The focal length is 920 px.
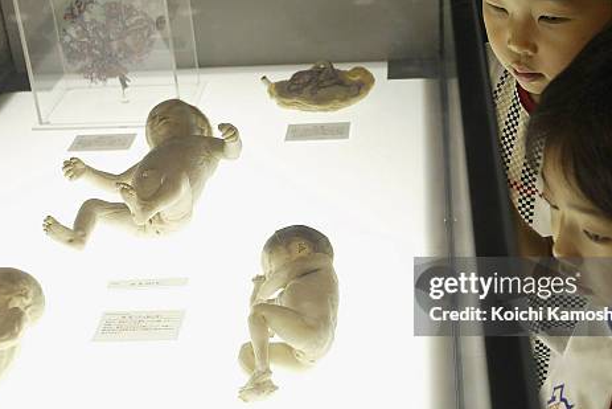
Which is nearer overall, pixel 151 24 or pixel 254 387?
pixel 254 387

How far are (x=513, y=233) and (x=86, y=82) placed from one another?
1584 mm

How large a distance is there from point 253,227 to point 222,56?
0.66 metres

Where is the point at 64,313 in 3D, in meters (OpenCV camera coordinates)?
(-0.38, 0.17, 1.49)

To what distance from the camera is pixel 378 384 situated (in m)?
1.31

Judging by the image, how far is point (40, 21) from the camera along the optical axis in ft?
6.67

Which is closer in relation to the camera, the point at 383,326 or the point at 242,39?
the point at 383,326

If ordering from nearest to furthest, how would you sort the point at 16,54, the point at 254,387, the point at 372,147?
the point at 254,387
the point at 372,147
the point at 16,54

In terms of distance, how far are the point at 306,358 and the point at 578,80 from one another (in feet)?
2.33

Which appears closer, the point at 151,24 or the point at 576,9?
the point at 576,9

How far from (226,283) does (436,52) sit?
910mm

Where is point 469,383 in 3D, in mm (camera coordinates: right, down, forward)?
(164, 178, 918)

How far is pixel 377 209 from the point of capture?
167cm

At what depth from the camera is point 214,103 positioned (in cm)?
201

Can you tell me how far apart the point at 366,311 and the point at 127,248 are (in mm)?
452

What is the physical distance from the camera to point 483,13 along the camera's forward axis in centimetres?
96

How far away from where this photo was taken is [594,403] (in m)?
0.77

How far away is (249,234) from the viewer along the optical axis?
1.61m

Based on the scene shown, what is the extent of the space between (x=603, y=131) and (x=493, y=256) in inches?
4.6

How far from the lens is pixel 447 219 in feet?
5.19

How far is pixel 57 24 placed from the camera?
2.04 meters

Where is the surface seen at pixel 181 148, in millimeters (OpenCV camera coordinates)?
(-212, -95, 1584)

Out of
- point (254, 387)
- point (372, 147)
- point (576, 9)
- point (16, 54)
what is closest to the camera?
point (576, 9)
